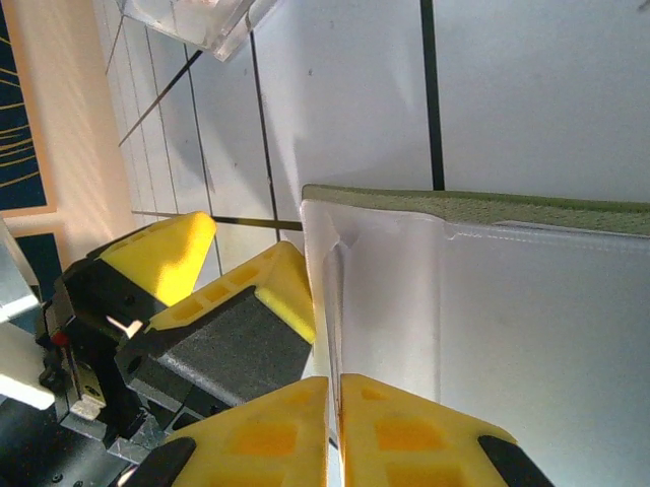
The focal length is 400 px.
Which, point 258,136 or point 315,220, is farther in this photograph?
point 258,136

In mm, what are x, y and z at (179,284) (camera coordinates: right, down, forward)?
(-84, 21, 232)

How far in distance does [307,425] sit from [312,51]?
0.401ft

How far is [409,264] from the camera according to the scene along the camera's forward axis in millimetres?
112

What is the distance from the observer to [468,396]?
0.11m

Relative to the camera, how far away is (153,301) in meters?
0.22

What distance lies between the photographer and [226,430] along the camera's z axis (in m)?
0.07

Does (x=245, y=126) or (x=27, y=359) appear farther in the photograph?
(x=245, y=126)

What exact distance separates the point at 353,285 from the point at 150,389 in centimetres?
7.1

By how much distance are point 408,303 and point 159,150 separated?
0.33 meters

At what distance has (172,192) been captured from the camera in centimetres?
36.0

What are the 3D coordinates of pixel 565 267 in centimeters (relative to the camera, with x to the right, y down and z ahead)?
(4.8, 0.4, 8.0)

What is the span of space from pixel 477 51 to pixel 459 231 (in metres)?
0.04

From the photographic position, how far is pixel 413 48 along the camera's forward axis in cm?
10.2

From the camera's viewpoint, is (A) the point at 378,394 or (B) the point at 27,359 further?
(B) the point at 27,359

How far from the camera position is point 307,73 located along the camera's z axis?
5.69 inches

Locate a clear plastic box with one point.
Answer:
(193, 22)

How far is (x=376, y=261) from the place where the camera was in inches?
4.89
